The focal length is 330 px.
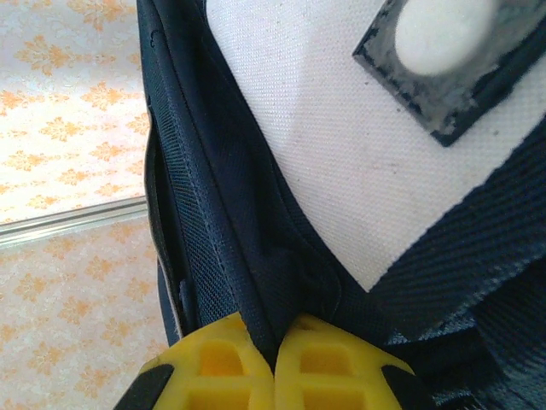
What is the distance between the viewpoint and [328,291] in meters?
0.09

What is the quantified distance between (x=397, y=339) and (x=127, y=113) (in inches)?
22.19

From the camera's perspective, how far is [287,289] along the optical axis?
0.08m

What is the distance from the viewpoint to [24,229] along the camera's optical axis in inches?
27.09

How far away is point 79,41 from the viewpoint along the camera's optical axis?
401 mm

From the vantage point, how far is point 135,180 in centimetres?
73.1

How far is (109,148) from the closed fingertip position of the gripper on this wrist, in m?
0.60

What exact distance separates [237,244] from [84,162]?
635 millimetres

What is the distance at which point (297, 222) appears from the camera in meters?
0.09

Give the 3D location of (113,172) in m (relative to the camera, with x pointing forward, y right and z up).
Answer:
(0.668, -0.329, 0.060)

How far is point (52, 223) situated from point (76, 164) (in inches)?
7.79

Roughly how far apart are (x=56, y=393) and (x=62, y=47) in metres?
0.59

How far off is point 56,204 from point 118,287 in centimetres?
21.6

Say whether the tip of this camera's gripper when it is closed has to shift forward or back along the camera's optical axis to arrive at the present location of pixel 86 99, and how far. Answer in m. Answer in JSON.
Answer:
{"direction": "forward", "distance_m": 0.389}

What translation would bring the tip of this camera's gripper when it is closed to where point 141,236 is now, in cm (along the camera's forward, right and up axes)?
(69.9, -32.3, -4.6)

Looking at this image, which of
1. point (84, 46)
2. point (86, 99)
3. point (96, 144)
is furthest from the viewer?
point (96, 144)

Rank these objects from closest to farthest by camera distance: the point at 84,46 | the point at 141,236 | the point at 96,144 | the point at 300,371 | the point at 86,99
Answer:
the point at 300,371
the point at 84,46
the point at 86,99
the point at 96,144
the point at 141,236

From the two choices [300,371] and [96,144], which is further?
[96,144]

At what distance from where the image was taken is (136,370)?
668 mm

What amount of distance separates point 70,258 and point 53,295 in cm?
8.0

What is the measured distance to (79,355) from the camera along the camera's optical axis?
64.4cm

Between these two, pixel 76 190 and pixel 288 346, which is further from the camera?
pixel 76 190

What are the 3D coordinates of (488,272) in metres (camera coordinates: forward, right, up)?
(0.052, 0.033, -0.011)

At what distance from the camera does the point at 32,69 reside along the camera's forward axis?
1.340ft

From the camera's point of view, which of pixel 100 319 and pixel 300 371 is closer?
pixel 300 371

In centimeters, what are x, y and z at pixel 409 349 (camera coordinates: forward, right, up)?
(8.1, 3.2, -3.6)

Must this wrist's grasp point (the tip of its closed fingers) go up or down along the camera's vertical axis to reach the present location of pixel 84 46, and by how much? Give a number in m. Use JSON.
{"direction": "up", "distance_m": 0.228}
